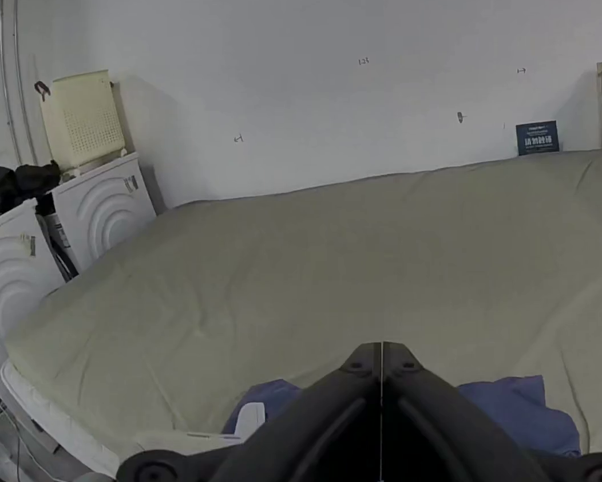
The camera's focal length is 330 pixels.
What distance separates the spot at (598, 439) from the camera?
Answer:
0.193 meters
When you look at this photo, can you tell me which of the two, the spot at (391, 18) or the spot at (567, 333), is positioned farther away from the camera that took it?
Answer:
the spot at (391, 18)
Which of the spot at (221, 418) or the spot at (391, 117) is the shorter distance from the camera?
Answer:
the spot at (221, 418)
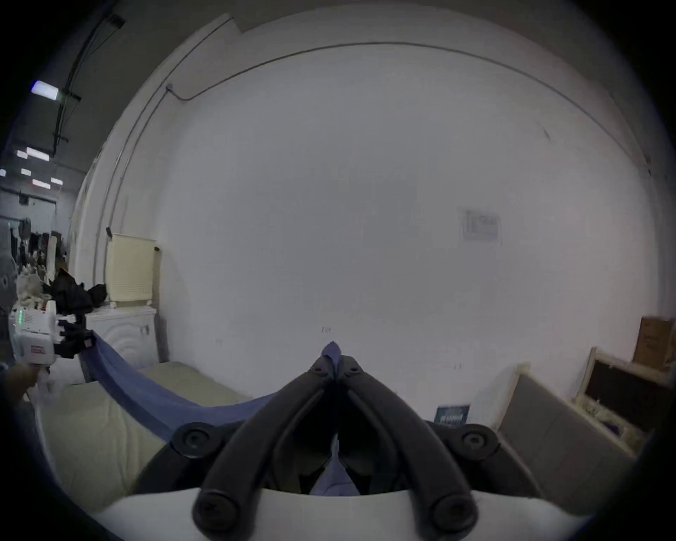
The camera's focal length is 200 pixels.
What distance separates the spot at (212, 186) from the camera?
Answer:
1.043 meters
When you look at this photo, can you tell me which of the two, the spot at (233, 152) or the spot at (507, 231), is positioned farther away from the camera that took it?
Answer:
the spot at (233, 152)
Which of the spot at (189, 191) or the spot at (384, 260) is the shorter distance from the camera?
Answer:
the spot at (384, 260)
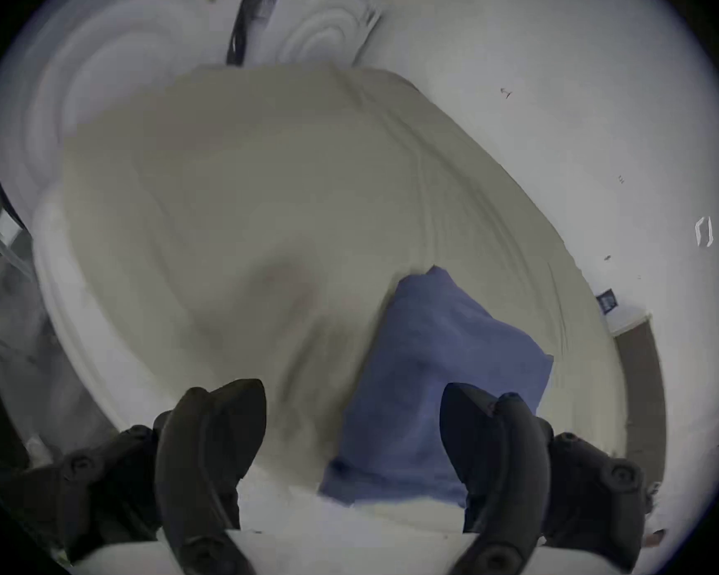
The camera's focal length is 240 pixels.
What distance separates the spot at (331, 139) from the camera?
Answer:
0.319 meters
When you look at this photo, can you tell me which of the two, the spot at (273, 192) or the spot at (323, 85), is positioned farther away from the camera that took it?
Answer:
the spot at (323, 85)
Which of the spot at (436, 109) or the spot at (435, 125) is the shorter distance from the camera?
Answer:
the spot at (435, 125)
